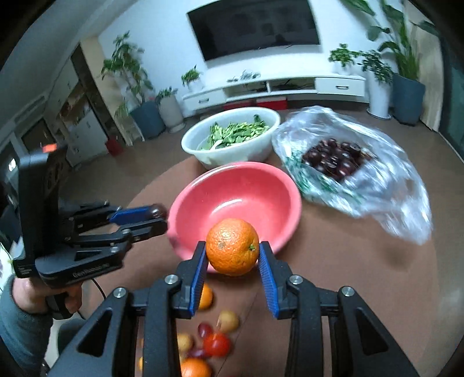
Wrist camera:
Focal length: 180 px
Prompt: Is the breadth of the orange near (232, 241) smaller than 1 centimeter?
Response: no

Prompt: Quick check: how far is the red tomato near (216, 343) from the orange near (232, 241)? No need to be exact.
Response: 14 centimeters

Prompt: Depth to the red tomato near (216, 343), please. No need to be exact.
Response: 15 centimeters

